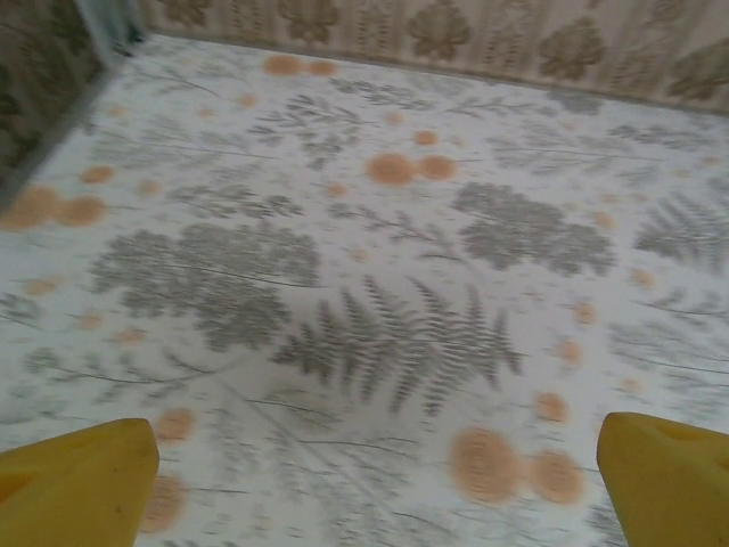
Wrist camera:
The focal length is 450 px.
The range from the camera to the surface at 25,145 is 42 centimeters.
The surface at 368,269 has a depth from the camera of 32 centimeters.
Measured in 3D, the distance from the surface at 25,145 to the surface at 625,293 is 54 centimeters.
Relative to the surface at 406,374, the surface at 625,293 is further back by 5 centimeters.
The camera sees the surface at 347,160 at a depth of 38 centimeters.
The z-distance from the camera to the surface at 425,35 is 48 centimeters.
